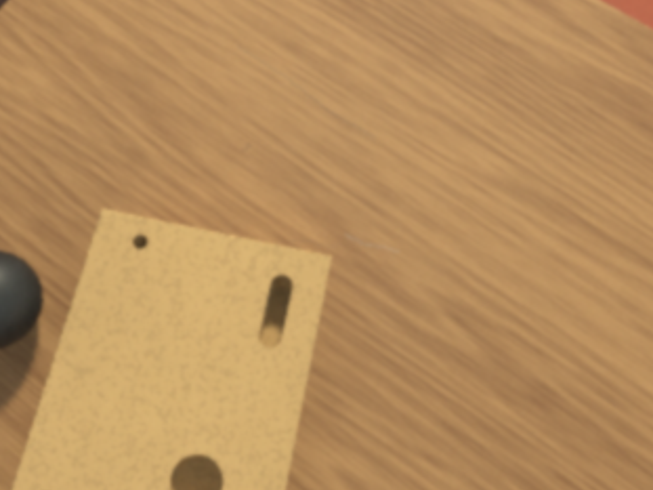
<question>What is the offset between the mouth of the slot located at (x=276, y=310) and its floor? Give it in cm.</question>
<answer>1.7</answer>
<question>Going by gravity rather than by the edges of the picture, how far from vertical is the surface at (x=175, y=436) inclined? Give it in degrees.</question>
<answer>90</answer>
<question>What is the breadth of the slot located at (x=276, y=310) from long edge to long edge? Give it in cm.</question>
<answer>0.8</answer>
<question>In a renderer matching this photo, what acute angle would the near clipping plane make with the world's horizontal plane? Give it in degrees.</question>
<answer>19</answer>
